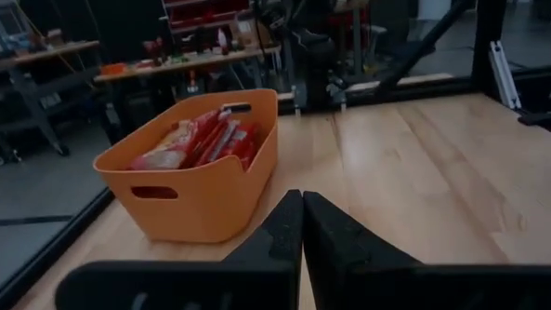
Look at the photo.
Prompt: Depth check: which is nearer the camera, the spot at pixel <172, 250> or the spot at pixel <168, 124>?
Response: The spot at pixel <172, 250> sits closer.

Prompt: Range to the spot at pixel <477, 127> in inches?
Response: Roughly 20.6 inches from the viewpoint.

Prompt: Can you tell me whether the spot at pixel <465, 172> or the spot at pixel <82, 182> is closer to the camera?
Response: The spot at pixel <465, 172> is the nearer one.

Prompt: Estimate the distance between the camera and the spot at pixel <246, 90>. Measure in inches.
Response: It's about 21.5 inches away.

Prompt: How far away does the spot at pixel <85, 162> sit from the point where this was shot in inches?
Response: The camera is 118.5 inches from the spot at pixel <85, 162>.

Prompt: What's the spatial distance between the spot at pixel <465, 172> and the spot at pixel <172, 250> in inches?
Response: Close to 15.9 inches.

Prompt: how far the spot at pixel <246, 90> from the spot at pixel <85, 162>
Measure in inches.
Response: Best guess: 121.5 inches.

